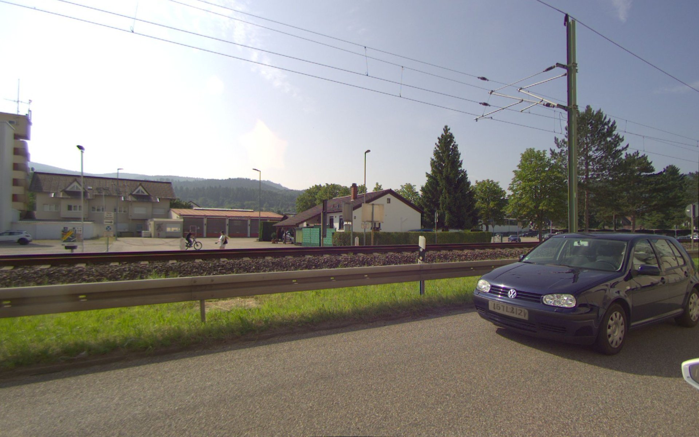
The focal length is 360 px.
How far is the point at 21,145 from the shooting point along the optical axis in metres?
65.9

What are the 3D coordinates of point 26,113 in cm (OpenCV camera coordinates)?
(-5958, -1894, 6550)

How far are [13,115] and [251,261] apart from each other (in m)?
82.7

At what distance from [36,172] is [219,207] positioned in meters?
32.8

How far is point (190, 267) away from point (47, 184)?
76977mm

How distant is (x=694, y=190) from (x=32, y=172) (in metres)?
121

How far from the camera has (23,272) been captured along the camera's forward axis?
7.13 metres

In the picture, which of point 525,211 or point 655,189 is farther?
point 655,189

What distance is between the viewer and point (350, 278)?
19.8 feet

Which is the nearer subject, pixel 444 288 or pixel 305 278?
pixel 305 278

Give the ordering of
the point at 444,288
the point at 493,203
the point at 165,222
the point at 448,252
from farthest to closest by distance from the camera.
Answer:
the point at 165,222 → the point at 493,203 → the point at 448,252 → the point at 444,288

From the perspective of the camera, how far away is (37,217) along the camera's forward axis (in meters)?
54.1

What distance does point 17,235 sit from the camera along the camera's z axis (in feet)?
130

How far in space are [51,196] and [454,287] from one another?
81697mm

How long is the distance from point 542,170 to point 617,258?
1596 inches

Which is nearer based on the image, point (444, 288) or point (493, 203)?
point (444, 288)

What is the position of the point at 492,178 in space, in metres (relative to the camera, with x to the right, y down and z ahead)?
(20.08, -5.80, 51.47)

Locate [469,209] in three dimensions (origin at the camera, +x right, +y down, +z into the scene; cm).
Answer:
(1416, -138, 4313)

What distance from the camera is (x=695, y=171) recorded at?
212 ft

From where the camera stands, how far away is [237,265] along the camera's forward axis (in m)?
9.13

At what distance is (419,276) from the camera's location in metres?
6.86

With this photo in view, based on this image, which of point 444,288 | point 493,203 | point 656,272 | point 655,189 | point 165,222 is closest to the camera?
point 656,272

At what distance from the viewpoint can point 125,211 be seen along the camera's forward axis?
236 ft
